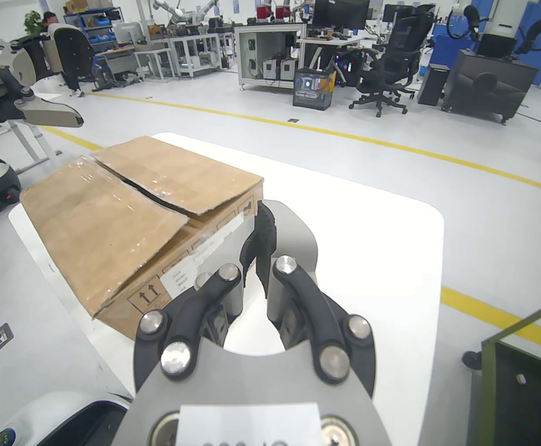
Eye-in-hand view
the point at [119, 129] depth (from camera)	7.9 ft
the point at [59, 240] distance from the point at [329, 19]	13.1 ft
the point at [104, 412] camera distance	1.6 ft
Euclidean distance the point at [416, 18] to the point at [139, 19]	18.9 ft
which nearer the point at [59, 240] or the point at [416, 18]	the point at [59, 240]
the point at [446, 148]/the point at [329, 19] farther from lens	the point at [329, 19]
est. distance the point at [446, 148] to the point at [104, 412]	9.6 ft
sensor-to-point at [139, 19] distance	14.1 ft
